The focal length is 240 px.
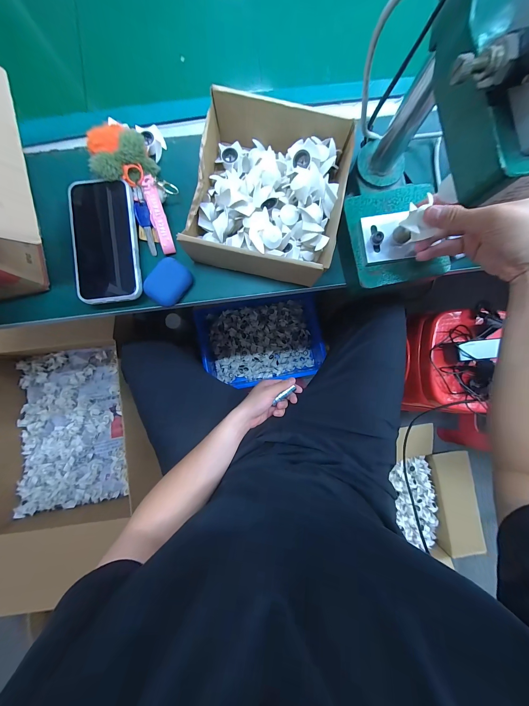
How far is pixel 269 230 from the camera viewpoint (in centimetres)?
28.6

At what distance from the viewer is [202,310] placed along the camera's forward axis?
1008 millimetres

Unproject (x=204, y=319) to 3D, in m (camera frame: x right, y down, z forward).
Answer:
(-0.254, -0.139, 1.021)

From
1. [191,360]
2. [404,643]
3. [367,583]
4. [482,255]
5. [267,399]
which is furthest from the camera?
[191,360]

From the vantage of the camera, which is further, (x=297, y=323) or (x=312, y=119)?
(x=297, y=323)

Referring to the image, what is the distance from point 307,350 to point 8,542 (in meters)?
1.143

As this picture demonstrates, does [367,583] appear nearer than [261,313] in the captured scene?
Yes

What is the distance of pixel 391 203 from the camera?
32.8 centimetres

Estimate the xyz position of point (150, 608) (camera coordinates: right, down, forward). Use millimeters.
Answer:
(-107, 238, 226)

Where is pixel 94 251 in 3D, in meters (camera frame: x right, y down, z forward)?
(-0.241, -0.143, 0.344)

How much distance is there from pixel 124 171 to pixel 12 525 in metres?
1.068

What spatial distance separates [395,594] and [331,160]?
46.6 centimetres

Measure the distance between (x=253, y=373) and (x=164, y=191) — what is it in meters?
0.768

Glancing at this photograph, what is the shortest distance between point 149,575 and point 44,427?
2.730ft

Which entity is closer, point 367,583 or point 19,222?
point 367,583

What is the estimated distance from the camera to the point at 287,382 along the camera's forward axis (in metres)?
0.510

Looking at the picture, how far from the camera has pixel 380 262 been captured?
0.319m

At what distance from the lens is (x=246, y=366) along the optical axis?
3.359 ft

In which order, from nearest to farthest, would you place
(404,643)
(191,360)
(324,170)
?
(404,643) < (324,170) < (191,360)

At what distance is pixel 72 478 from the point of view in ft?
2.611

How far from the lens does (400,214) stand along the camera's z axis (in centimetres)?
31.1

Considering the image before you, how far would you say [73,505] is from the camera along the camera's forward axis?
795mm

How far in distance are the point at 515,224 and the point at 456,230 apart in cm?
7.0
